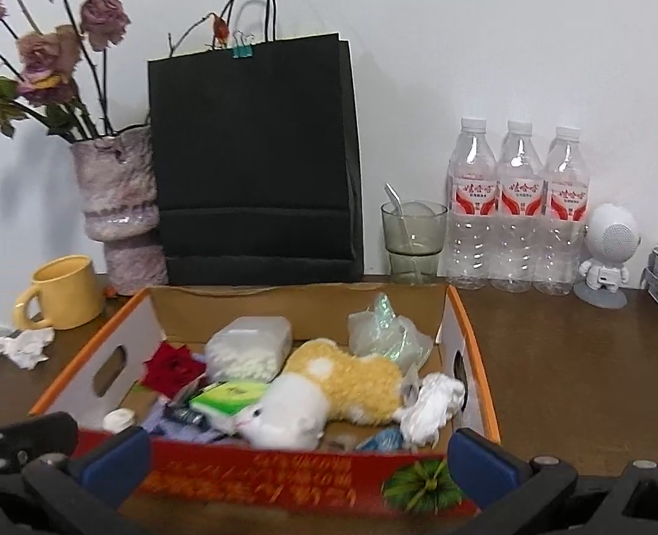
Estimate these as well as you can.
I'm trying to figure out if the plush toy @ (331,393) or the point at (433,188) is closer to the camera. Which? The plush toy @ (331,393).
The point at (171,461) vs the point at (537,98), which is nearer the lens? The point at (171,461).
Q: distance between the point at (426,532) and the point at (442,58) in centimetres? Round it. 53 cm.
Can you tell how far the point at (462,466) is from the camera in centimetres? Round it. 11 cm.
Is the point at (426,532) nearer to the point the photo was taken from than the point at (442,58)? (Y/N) Y.
